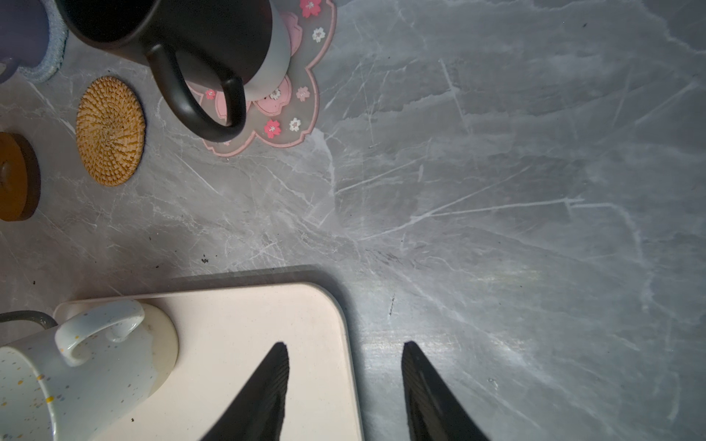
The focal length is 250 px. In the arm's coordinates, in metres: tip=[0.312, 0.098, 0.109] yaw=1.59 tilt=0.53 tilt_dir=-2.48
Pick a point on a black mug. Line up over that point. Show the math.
Black mug: at (217, 43)
Going straight down, the gripper lands at: (384, 278)
Error right in the picture ≈ -0.079 m
Error up in the picture ≈ 0.136 m
Picture right, in the arm's axes = (cos(yaw), sin(yaw)) = (cos(1.59), sin(1.59)) = (-0.019, 1.000)
Picture up, in the arm's axes = (-sin(yaw), cos(yaw)) = (-1.000, -0.019)
Move = error right * picture right + error up * picture up = -0.079 * (-0.019, 1.000) + 0.136 * (-1.000, -0.019) = (-0.134, -0.082) m
New position = tip + move = (0.312, 0.098) + (-0.134, -0.082) = (0.178, 0.016) m
Length of the move = sqrt((-0.134)^2 + (-0.082)^2) = 0.157 m
Lined up to begin with (within 0.02 m)? 0.157 >= 0.02, so no
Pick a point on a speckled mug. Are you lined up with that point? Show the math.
Speckled mug: at (82, 371)
Going straight down, the gripper lands at: (384, 278)
Error right in the picture ≈ -0.194 m
Error up in the picture ≈ -0.054 m
Picture right, in the arm's axes = (cos(yaw), sin(yaw)) = (cos(1.59), sin(1.59)) = (-0.019, 1.000)
Picture up, in the arm's axes = (-sin(yaw), cos(yaw)) = (-1.000, -0.019)
Move = error right * picture right + error up * picture up = -0.194 * (-0.019, 1.000) + (-0.054) * (-1.000, -0.019) = (0.058, -0.193) m
New position = tip + move = (0.312, 0.098) + (0.058, -0.193) = (0.370, -0.095) m
Length of the move = sqrt(0.058^2 + (-0.193)^2) = 0.202 m
Lined up (within 0.02 m)? 0.202 >= 0.02, so no
